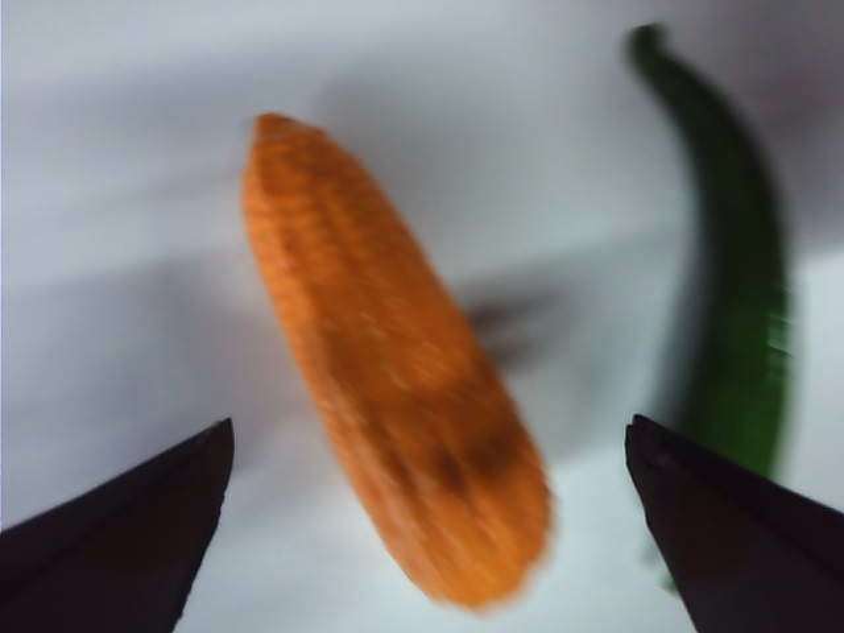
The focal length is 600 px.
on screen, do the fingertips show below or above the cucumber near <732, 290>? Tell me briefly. In the picture, the fingertips are below the cucumber near <732, 290>.
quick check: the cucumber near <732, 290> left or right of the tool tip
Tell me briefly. Measured against the claw, the cucumber near <732, 290> lies right.
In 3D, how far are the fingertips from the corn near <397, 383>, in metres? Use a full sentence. Right now, the corn near <397, 383> is 0.015 metres from the gripper tips.
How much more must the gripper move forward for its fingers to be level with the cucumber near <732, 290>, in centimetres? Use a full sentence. The cucumber near <732, 290> lies ahead of the gripper tips, along the gripper axis, by 6.6 centimetres.
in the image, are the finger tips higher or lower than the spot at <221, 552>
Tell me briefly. The finger tips are higher in the image.
